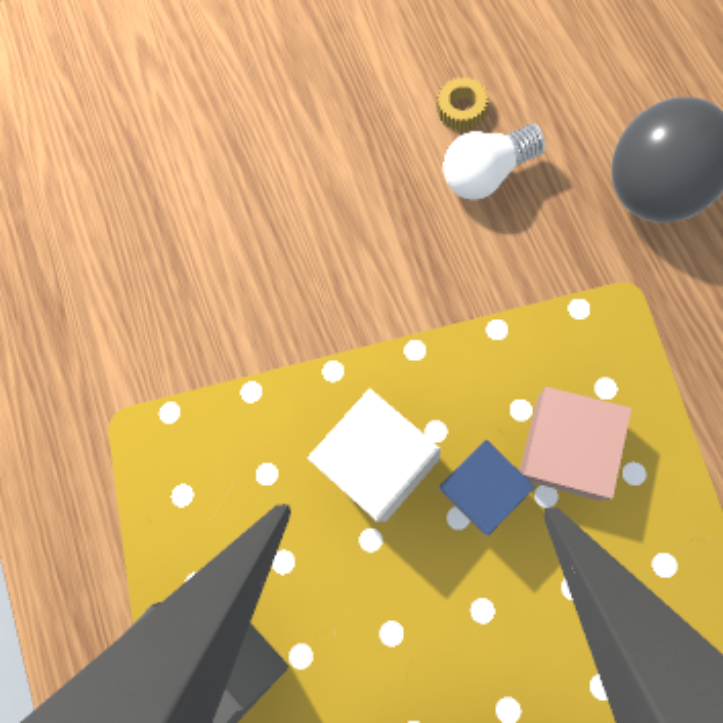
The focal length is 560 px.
Of the block seen at column 576, row 443 and the surface at column 465, row 15, the one with the larger depth is the surface at column 465, row 15.
Along the camera's viewing axis, the gear seen at column 457, row 93 is thirteen inches out.
The camera is separated from the surface at column 580, row 658 by nine inches.
Measured in 3D, the distance from the gear seen at column 457, row 93 to the ball seen at column 674, row 158 is five inches.
The camera sees the ball seen at column 674, row 158 at a depth of ten inches.
The distance between the lens and the surface at column 635, row 515 is ten inches.
Measured from the camera, the bulb seen at column 488, row 158 is eleven inches away.
The distance from the camera to the surface at column 408, row 537 is ten inches.
